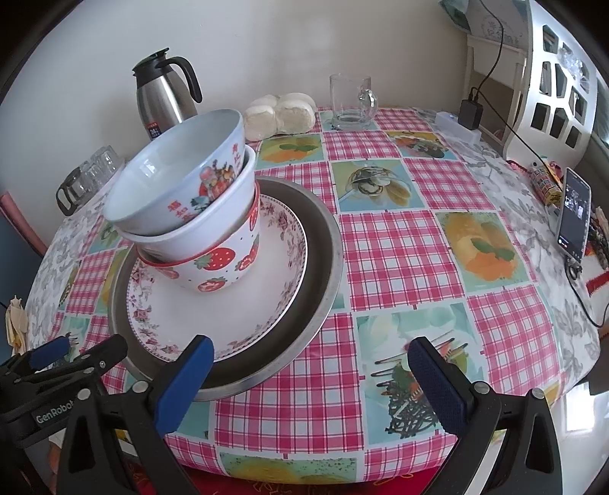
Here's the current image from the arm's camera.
Prompt: Distance of the checked tablecloth at pixel <400, 244> from the lens?
A: 244 millimetres B: 120 millimetres C: 59 millimetres D: 497 millimetres
Response: A

Prompt: depth from camera for the strawberry bowl at pixel <225, 267>
A: 39 millimetres B: 159 millimetres C: 79 millimetres
Response: B

Prompt: How much distance separates the camera from the spot at <353, 456>?
A: 39 millimetres B: 136 millimetres C: 89 millimetres D: 59 millimetres
Response: B

Prompt: Distance from camera: which is greater, the spot at <334, 264> or the spot at <427, 195>?
A: the spot at <427, 195> B: the spot at <334, 264>
Response: A

Prompt: Depth reading at the spot at <352, 179>?
A: 501 millimetres B: 122 millimetres C: 196 millimetres D: 313 millimetres
Response: D

Prompt: What's the depth of the spot at <185, 195> in this frame?
A: 101 millimetres B: 155 millimetres C: 365 millimetres D: 238 millimetres
Response: A

Prompt: Let me know the depth of the spot at <288, 261>.
A: 307 millimetres B: 198 millimetres
Response: B

